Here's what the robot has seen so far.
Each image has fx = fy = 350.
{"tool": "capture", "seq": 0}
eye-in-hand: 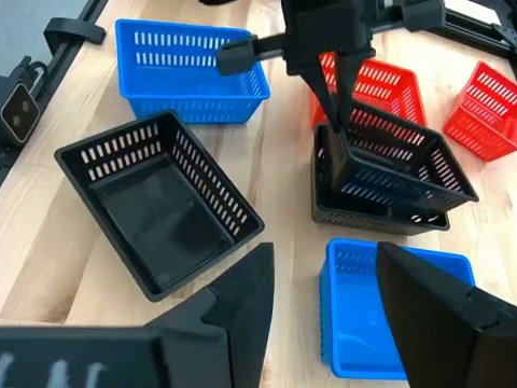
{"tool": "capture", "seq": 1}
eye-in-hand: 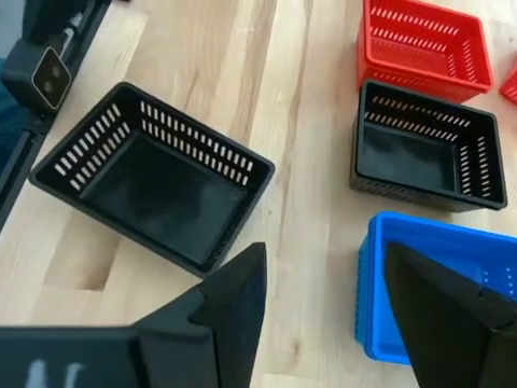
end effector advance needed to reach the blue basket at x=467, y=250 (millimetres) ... 201
